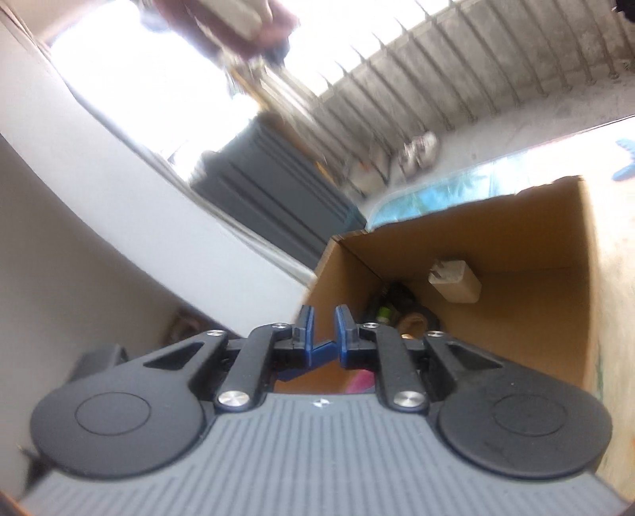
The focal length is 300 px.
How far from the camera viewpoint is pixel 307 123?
2101mm

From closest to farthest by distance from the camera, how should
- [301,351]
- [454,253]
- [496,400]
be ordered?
[496,400] < [301,351] < [454,253]

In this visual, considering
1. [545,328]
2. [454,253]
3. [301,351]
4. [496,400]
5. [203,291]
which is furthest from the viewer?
[203,291]

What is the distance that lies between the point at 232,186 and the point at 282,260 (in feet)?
1.209

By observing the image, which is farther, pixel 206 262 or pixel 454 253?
pixel 206 262

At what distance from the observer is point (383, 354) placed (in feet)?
0.269

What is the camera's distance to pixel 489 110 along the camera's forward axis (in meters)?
1.318

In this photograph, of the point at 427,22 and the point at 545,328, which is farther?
the point at 427,22

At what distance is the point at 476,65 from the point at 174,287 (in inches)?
67.44

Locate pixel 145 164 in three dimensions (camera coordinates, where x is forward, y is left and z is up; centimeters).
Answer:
(86.7, 61.7, 32.1)

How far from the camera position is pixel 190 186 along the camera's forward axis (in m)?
1.026

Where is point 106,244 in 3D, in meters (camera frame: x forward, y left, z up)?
(0.812, 0.731, 0.037)

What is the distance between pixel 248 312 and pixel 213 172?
56.8 centimetres

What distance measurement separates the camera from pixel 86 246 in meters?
0.808

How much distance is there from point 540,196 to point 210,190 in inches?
43.24

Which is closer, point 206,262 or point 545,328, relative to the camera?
point 545,328

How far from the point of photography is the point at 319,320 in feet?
1.222

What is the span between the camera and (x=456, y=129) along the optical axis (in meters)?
1.572

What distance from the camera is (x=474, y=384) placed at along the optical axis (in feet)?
0.207

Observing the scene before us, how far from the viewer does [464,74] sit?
1.229m

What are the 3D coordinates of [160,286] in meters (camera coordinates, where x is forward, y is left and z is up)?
(0.887, 0.541, -0.106)

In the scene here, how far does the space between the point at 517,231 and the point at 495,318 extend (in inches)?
3.89

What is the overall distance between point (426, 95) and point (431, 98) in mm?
36
